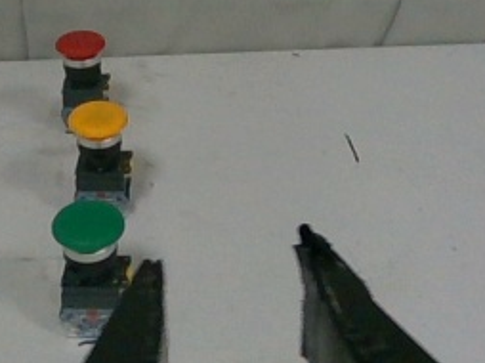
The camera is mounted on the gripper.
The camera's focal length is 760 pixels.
Suppose you list the objects from nearest to farthest relative to the camera. Is the green button @ (86, 226) listed earlier than the red button @ (77, 44)? yes
Which would a lidar pulse from the camera bounce back from sooner: the green button @ (86, 226) or the red button @ (77, 44)? the green button
